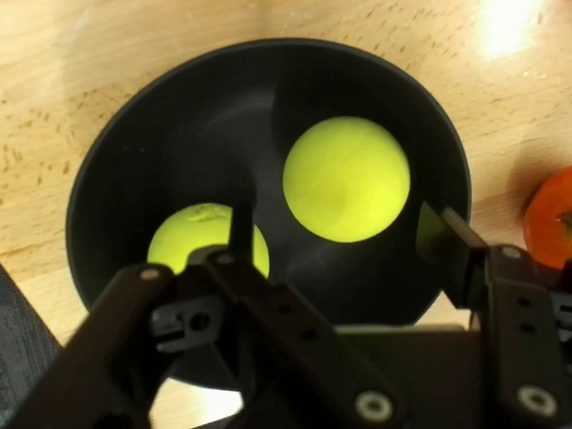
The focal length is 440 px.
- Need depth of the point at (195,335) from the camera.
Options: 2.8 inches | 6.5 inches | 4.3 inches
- 4.3 inches
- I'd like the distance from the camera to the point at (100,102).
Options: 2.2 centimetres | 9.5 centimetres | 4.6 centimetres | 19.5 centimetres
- 19.5 centimetres
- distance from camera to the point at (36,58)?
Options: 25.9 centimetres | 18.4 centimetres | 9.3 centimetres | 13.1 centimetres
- 18.4 centimetres
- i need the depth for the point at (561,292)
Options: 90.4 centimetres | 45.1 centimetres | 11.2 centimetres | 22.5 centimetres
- 11.2 centimetres
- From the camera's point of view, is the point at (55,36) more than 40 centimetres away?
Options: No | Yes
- No
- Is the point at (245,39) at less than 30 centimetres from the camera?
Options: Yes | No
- Yes
